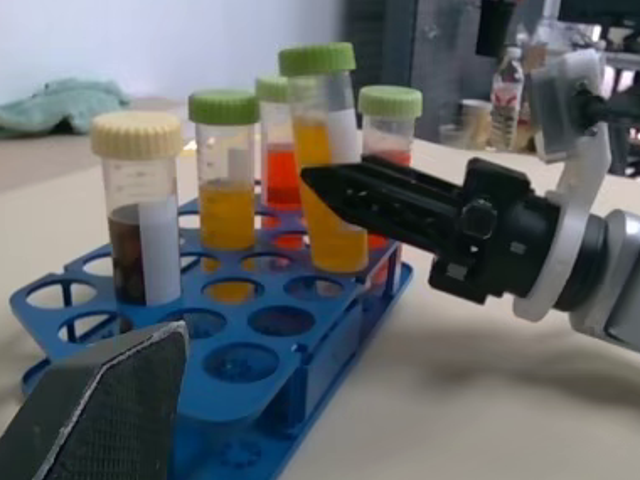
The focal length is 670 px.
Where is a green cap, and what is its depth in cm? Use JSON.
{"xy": [327, 58], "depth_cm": 28.4}
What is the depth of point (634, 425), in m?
0.29
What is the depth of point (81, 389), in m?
0.07
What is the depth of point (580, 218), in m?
0.28
